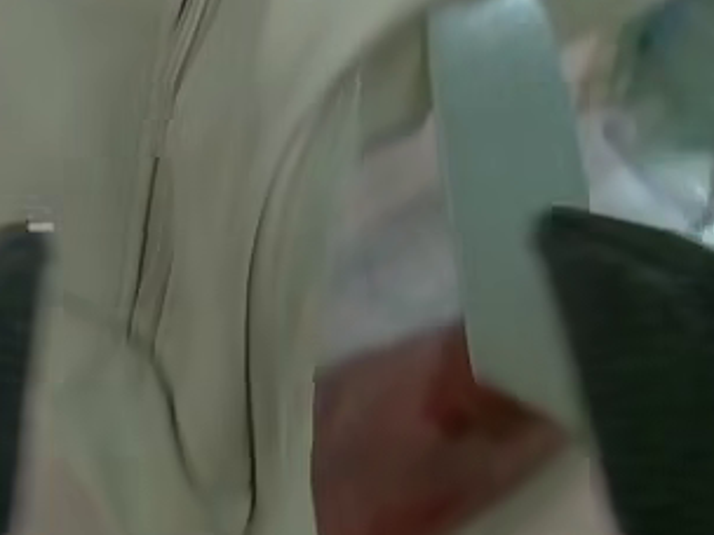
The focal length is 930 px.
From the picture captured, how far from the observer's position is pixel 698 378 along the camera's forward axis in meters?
0.08

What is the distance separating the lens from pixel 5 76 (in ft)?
0.50

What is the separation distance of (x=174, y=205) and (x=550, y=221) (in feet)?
0.21

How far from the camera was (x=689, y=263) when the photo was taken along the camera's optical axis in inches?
3.42

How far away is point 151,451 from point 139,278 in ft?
0.11

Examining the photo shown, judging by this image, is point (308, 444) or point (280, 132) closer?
point (280, 132)

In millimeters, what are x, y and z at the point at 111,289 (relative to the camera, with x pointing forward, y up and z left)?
(161, -4, 43)

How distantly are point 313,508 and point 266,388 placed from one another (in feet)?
0.14

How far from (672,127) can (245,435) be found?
0.16 metres

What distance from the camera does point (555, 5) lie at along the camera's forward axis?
15.7 centimetres

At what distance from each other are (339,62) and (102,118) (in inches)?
1.81

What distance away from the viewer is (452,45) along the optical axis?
141 mm

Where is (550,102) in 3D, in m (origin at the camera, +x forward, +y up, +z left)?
(0.150, 0.026, -0.030)

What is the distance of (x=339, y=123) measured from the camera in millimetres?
128

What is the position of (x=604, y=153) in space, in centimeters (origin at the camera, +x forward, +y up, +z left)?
(26.2, 3.2, -6.7)

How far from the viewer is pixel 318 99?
0.12 m

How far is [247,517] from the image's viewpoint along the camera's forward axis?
162 mm

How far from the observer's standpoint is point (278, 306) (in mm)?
137

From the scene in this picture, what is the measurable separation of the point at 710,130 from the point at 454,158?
0.14 metres

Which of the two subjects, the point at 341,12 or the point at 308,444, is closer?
the point at 341,12
